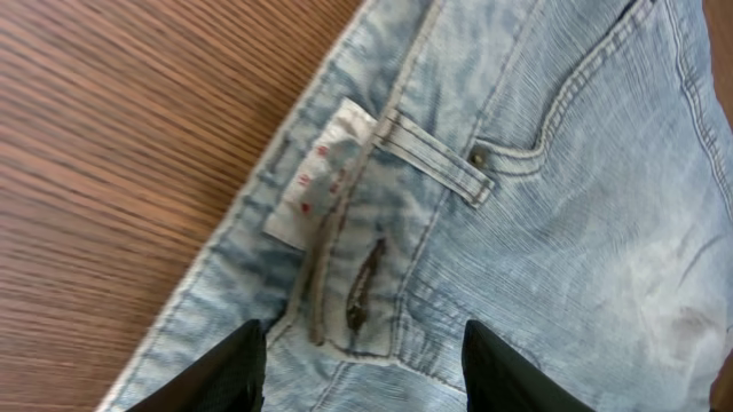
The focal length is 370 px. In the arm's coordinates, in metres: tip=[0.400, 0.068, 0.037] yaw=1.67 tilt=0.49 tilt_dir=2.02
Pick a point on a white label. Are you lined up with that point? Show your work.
White label: at (304, 206)
Spot straight below the gripper: (307, 265)
Gap right in the image ≈ 0.000 m
Gap up in the image ≈ 0.022 m
Image right, in the arm's axes = (cos(yaw), sin(yaw)) = (cos(1.67), sin(1.67)) = (-0.099, 0.995)
Image up, in the arm's axes = (-sin(yaw), cos(yaw)) = (-0.995, -0.099)
Move = gap right × image right + gap up × image up = 0.000 × (-0.099, 0.995) + 0.022 × (-0.995, -0.099) = (-0.022, -0.002) m
Target = tip + move = (0.400, 0.068) + (-0.022, -0.002) = (0.378, 0.066) m
Distance to move = √((-0.022)² + (-0.002)²) = 0.022 m
Lined up (within 0.02 m)? 0.022 ≥ 0.02, so no
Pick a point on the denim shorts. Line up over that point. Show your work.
Denim shorts: at (487, 184)
Spot straight below the gripper: (307, 265)
Gap right in the image ≈ 0.081 m
Gap up in the image ≈ 0.023 m
Image right, in the arm's axes = (cos(yaw), sin(yaw)) = (cos(1.67), sin(1.67)) = (-0.099, 0.995)
Image up, in the arm's axes = (-sin(yaw), cos(yaw)) = (-0.995, -0.099)
Move = gap right × image right + gap up × image up = 0.081 × (-0.099, 0.995) + 0.023 × (-0.995, -0.099) = (-0.031, 0.078) m
Target = tip + move = (0.400, 0.068) + (-0.031, 0.078) = (0.369, 0.146) m
Distance to move = √((-0.031)² + 0.078²) = 0.084 m
Lined up already (within 0.02 m)? 0.084 ≥ 0.02, so no
